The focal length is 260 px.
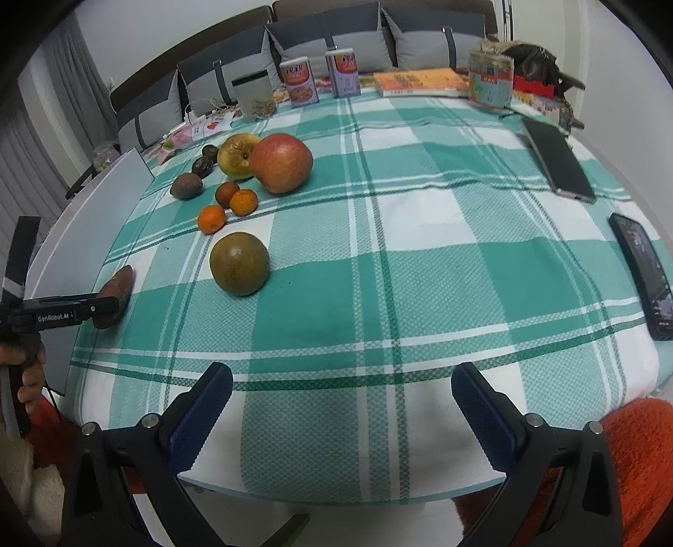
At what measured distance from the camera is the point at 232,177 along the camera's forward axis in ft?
0.981

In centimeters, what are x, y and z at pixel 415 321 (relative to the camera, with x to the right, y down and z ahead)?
(4.9, 2.1, 16.3)

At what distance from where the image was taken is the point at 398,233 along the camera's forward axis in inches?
8.19

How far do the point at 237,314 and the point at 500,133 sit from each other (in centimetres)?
43.2

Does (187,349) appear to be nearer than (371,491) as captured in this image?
No

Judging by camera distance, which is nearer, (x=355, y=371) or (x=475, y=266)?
(x=355, y=371)

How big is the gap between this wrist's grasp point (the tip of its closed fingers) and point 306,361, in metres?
0.041

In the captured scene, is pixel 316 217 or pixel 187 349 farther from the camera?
pixel 316 217

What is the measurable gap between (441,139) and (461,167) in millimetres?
78

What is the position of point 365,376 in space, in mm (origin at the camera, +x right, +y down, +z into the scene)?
(15, 52, 150)

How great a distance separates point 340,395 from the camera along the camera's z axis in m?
0.146

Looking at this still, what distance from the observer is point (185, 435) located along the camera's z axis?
6.3cm

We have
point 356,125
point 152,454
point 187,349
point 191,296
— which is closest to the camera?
point 152,454

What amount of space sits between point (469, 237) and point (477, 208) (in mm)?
43

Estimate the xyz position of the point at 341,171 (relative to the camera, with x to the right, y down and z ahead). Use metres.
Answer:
(0.001, -0.135, 0.277)

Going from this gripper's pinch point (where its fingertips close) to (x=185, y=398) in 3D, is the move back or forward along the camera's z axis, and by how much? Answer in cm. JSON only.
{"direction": "back", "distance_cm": 5.4}

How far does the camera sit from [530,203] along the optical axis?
204mm

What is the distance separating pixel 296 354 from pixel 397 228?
130mm

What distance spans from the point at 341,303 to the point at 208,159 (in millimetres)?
354

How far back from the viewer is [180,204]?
1.062ft

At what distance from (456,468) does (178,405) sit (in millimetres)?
142

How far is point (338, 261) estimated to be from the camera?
202mm

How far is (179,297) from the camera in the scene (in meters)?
0.214

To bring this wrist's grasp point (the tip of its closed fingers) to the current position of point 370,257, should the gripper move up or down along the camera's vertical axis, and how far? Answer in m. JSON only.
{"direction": "up", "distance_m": 0.061}

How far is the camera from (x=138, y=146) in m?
1.052

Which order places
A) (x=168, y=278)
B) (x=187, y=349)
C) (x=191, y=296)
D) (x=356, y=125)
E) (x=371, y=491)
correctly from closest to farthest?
1. (x=371, y=491)
2. (x=187, y=349)
3. (x=191, y=296)
4. (x=168, y=278)
5. (x=356, y=125)

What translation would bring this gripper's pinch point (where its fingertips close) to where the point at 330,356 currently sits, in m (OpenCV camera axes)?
(-0.008, 0.006, 0.032)
